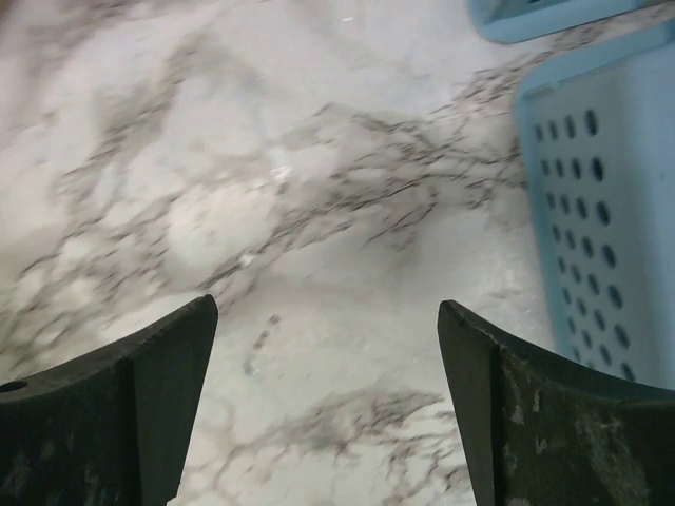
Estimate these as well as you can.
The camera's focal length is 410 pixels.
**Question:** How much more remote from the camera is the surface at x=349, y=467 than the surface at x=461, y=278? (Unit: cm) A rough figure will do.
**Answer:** Depth difference is 4 cm.

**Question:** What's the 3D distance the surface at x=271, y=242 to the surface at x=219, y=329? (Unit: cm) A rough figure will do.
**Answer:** Roughly 6 cm in a straight line.

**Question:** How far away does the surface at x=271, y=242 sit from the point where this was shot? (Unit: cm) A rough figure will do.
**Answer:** Close to 22 cm.

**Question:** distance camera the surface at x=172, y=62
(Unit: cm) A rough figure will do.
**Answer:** Its depth is about 21 cm.

